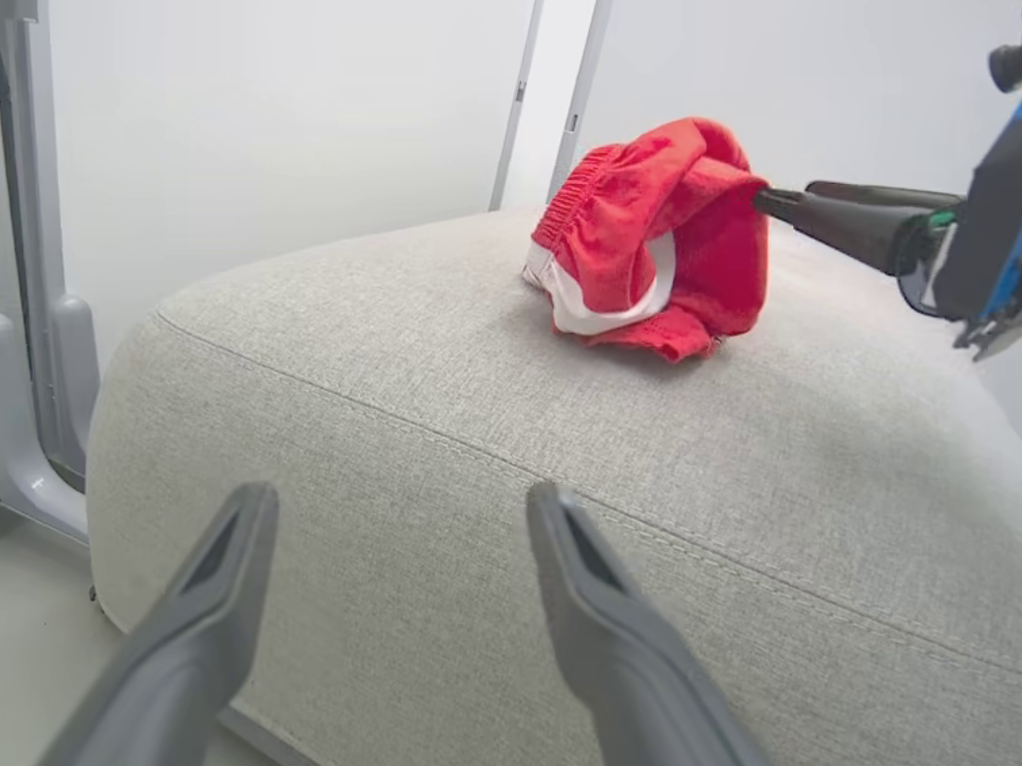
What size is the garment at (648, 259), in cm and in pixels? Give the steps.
Real span ≈ 10.8 cm
Endpoints: (631, 346), (677, 120)
Span in the image = √((677 - 631)² + (346 - 120)²) = 231 px
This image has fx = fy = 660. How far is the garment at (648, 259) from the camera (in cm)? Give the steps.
Depth = focal length × real span / span in the image = 660 × 10.8 / 231 = 30.9 cm
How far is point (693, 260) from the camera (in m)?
0.34
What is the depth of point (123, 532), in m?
0.41
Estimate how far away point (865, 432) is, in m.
0.32
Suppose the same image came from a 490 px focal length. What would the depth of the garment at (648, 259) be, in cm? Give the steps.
Depth = focal length × real span / span in the image = 490 × 10.8 / 231 = 22.9 cm
